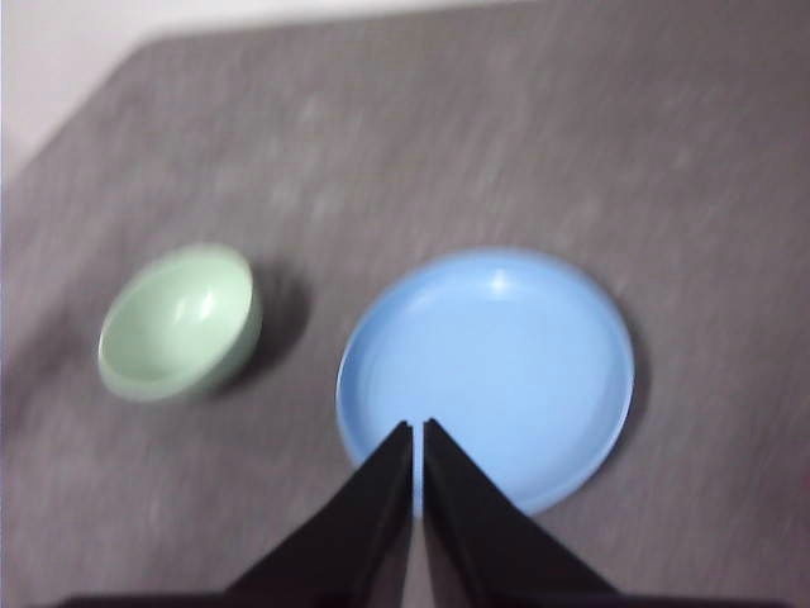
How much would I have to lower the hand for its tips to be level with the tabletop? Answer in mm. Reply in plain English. The drop is 250 millimetres.
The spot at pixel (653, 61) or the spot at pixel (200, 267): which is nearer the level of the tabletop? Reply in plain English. It's the spot at pixel (653, 61).
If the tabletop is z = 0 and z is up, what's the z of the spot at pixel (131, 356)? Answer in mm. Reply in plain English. It's 35 millimetres up.
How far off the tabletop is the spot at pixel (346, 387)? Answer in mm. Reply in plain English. Its height is 19 millimetres.
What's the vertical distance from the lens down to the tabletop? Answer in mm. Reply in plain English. The camera is at 363 millimetres.
